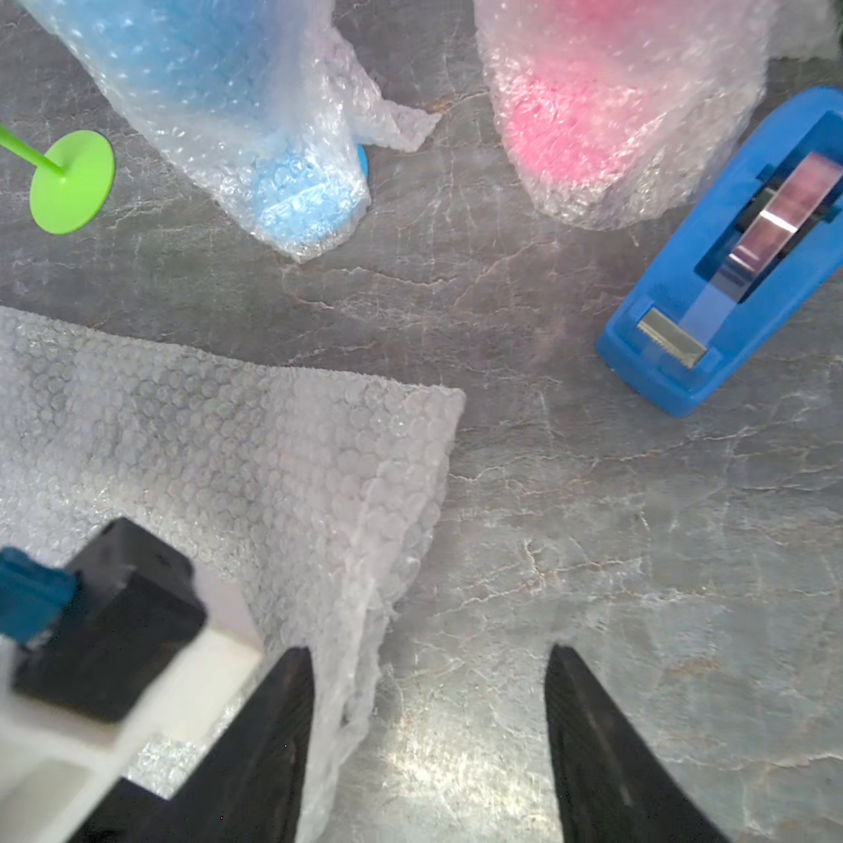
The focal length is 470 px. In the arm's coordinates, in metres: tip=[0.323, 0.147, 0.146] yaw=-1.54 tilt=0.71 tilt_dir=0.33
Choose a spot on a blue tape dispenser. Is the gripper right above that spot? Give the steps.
Blue tape dispenser: pixel (821, 173)
Where the gripper would land: (497, 589)
Error right in the picture ≈ 0.121 m
Error up in the picture ≈ 0.140 m
Picture right, in the arm's axes = (cos(yaw), sin(yaw)) = (cos(-1.54), sin(-1.54)) = (0.031, -1.000)
Picture up, in the arm's axes = (-sin(yaw), cos(yaw)) = (1.000, 0.031)
Move = error right * picture right + error up * picture up = 0.121 * (0.031, -1.000) + 0.140 * (1.000, 0.031) = (0.144, -0.117) m
Goal = tip + move = (0.323, 0.147) + (0.144, -0.117) = (0.467, 0.030) m
Length of the move = sqrt(0.144^2 + (-0.117)^2) = 0.186 m
Lined up (within 0.02 m)? 0.186 >= 0.02, so no
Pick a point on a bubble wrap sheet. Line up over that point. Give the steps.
Bubble wrap sheet: pixel (624, 83)
Where the gripper would land: (497, 589)
Error right in the picture ≈ 0.062 m
Error up in the picture ≈ 0.193 m
Picture right, in the arm's axes = (cos(yaw), sin(yaw)) = (cos(-1.54), sin(-1.54)) = (0.031, -1.000)
Picture up, in the arm's axes = (-sin(yaw), cos(yaw)) = (1.000, 0.031)
Move = error right * picture right + error up * picture up = 0.062 * (0.031, -1.000) + 0.193 * (1.000, 0.031) = (0.195, -0.056) m
Goal = tip + move = (0.323, 0.147) + (0.195, -0.056) = (0.518, 0.091) m
Length of the move = sqrt(0.195^2 + (-0.056)^2) = 0.203 m
Already lined up (within 0.02 m)? 0.203 >= 0.02, so no
